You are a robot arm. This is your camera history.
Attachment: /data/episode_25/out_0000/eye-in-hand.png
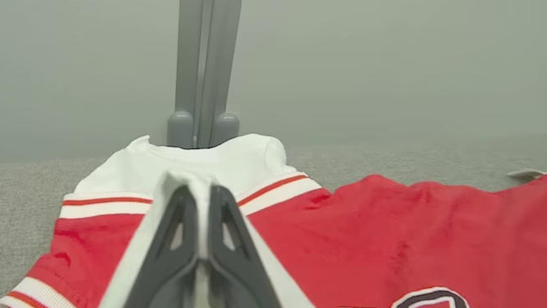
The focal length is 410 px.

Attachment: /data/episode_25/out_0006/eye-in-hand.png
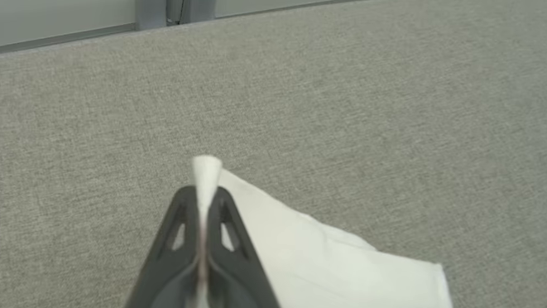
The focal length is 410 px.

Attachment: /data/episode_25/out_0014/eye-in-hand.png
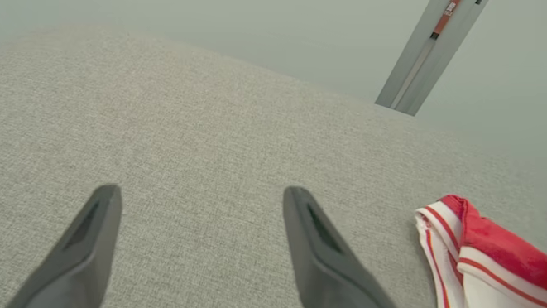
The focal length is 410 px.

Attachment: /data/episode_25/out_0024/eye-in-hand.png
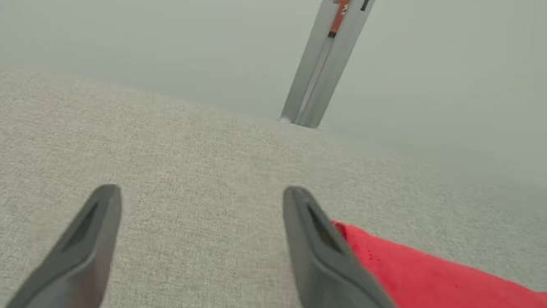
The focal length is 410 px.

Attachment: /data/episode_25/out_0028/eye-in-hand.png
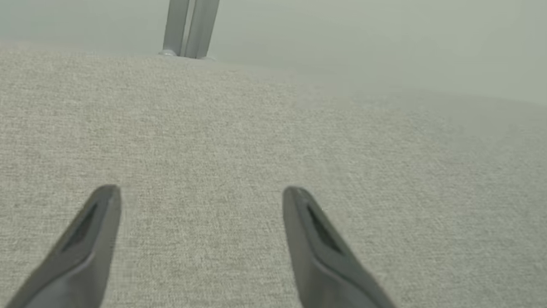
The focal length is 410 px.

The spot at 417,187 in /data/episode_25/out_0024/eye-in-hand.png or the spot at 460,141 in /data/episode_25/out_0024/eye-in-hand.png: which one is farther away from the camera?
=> The spot at 460,141 in /data/episode_25/out_0024/eye-in-hand.png
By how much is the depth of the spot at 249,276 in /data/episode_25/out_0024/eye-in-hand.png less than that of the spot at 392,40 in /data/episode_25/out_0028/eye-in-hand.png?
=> 22.6 in
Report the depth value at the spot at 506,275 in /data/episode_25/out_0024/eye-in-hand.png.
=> 13.6 in
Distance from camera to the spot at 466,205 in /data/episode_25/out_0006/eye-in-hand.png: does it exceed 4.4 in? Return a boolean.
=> True
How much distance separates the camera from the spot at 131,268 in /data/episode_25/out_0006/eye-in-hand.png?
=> 6.1 in
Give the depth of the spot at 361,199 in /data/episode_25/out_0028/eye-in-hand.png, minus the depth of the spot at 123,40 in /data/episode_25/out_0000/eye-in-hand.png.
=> -9.7 in
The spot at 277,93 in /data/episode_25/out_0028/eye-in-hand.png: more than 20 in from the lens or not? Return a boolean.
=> False
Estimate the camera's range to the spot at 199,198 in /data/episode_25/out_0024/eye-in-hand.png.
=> 11.9 in
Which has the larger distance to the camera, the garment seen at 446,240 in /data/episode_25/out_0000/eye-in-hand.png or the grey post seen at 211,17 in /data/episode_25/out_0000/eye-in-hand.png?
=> The grey post
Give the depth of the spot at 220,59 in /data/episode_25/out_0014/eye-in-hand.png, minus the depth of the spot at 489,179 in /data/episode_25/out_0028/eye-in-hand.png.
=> 5.3 in
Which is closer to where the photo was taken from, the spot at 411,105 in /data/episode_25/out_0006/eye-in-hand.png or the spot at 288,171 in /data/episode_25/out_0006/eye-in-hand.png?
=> The spot at 288,171 in /data/episode_25/out_0006/eye-in-hand.png
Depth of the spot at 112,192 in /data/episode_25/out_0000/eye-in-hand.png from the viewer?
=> 8.7 in
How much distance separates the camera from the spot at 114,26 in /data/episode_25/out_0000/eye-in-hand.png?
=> 19.5 in
